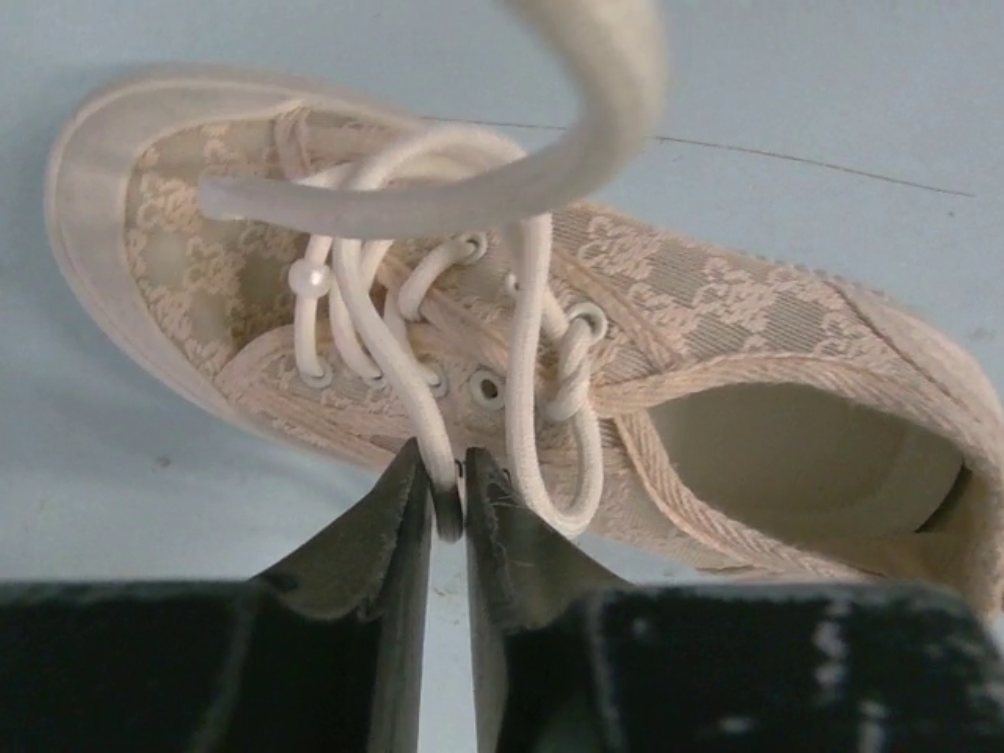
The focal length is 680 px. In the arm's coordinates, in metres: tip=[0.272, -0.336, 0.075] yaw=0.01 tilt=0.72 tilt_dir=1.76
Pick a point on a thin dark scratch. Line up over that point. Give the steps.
Thin dark scratch: at (662, 140)
Spot straight below the gripper: (476, 398)
Gap right in the picture ~ 0.053 m
Gap up in the picture ~ 0.076 m
Picture right, in the arm's axes = (cos(yaw), sin(yaw)) = (cos(0.01), sin(0.01)) = (1.000, 0.010)
Picture up, in the arm's axes = (-sin(yaw), cos(yaw)) = (-0.010, 1.000)
Move = gap right * picture right + gap up * picture up = 0.053 * (1.000, 0.010) + 0.076 * (-0.010, 1.000) = (0.052, 0.077) m
Target = tip + move = (0.272, -0.336) + (0.052, 0.077) = (0.324, -0.259) m
Length of the move = sqrt(0.052**2 + 0.077**2) = 0.093 m
Lined up before moving (within 0.02 m)? 0.093 >= 0.02, so no
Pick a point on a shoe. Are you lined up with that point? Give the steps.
Shoe: at (774, 427)
Spot straight below the gripper: (476, 398)
Gap right in the picture ~ 0.074 m
Gap up in the picture ~ 0.006 m (measured in the arm's xy plane; from this camera angle, the point appears below the landing spot)
Picture right, in the arm's axes = (cos(yaw), sin(yaw)) = (cos(0.01), sin(0.01)) = (1.000, 0.010)
Picture up, in the arm's axes = (-sin(yaw), cos(yaw)) = (-0.010, 1.000)
Move = gap right * picture right + gap up * picture up = 0.074 * (1.000, 0.010) + 0.006 * (-0.010, 1.000) = (0.074, 0.007) m
Target = tip + move = (0.272, -0.336) + (0.074, 0.007) = (0.346, -0.329) m
Length of the move = sqrt(0.074**2 + 0.007**2) = 0.074 m
Lined up (within 0.02 m)? 0.074 >= 0.02, so no
